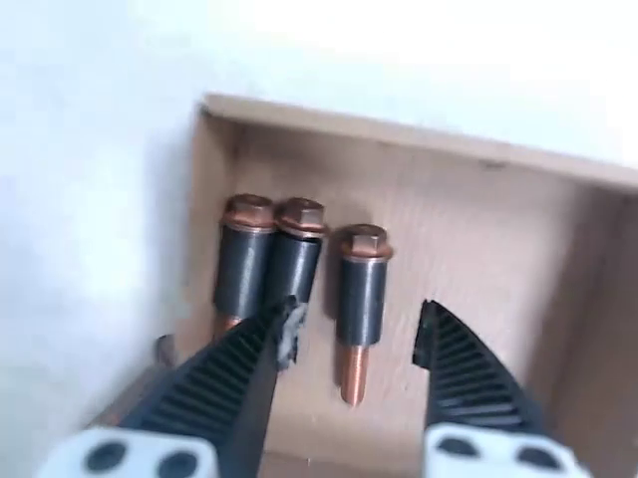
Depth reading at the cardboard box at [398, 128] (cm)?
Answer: around 11.6 cm
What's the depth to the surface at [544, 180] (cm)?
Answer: around 16.9 cm
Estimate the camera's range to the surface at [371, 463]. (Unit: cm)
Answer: around 20.0 cm
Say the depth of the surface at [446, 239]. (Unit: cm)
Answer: around 17.5 cm
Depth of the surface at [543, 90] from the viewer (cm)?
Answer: around 16.2 cm
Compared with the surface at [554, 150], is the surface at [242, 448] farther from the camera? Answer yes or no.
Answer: no
